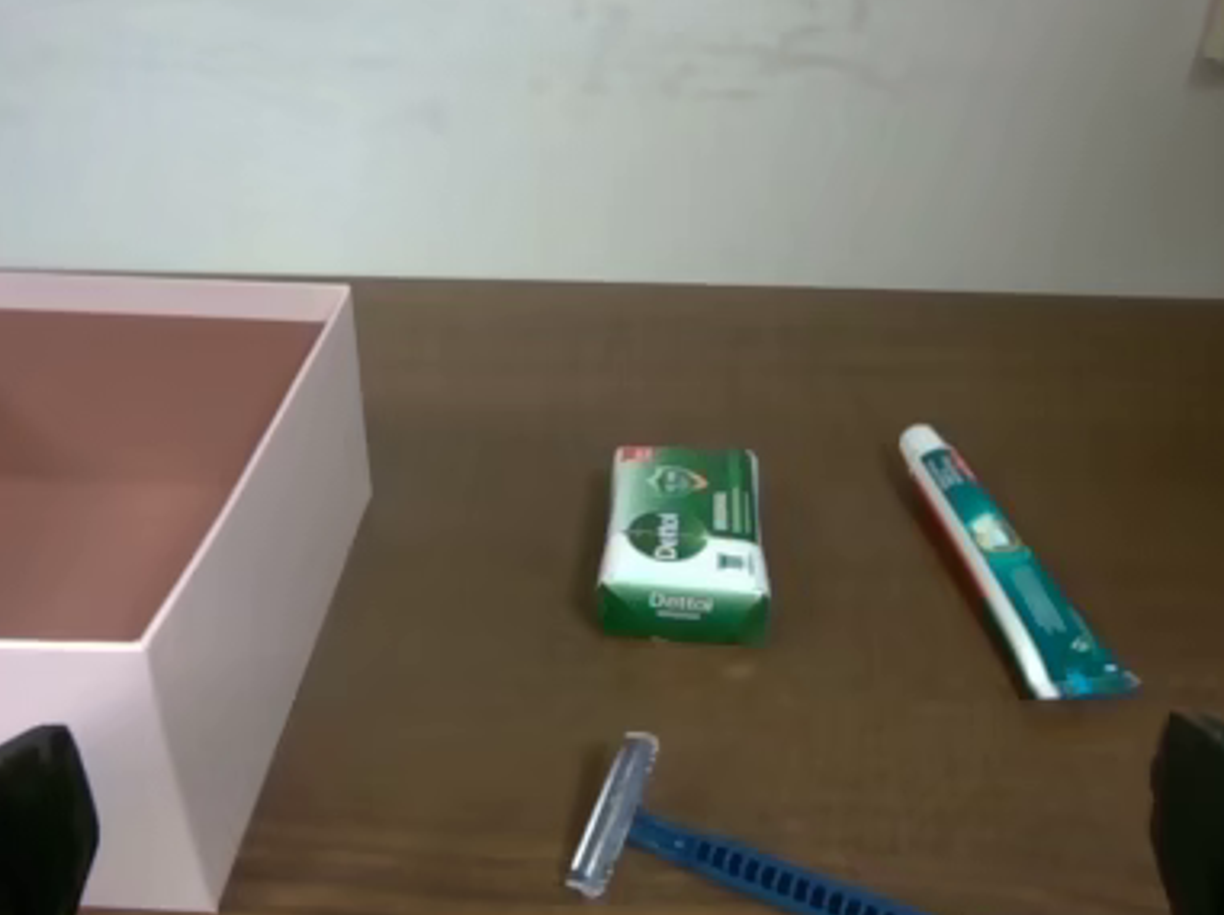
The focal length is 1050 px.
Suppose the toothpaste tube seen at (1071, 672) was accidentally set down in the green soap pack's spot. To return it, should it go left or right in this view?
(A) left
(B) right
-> (B)
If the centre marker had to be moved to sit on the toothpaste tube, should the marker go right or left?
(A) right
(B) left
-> (A)
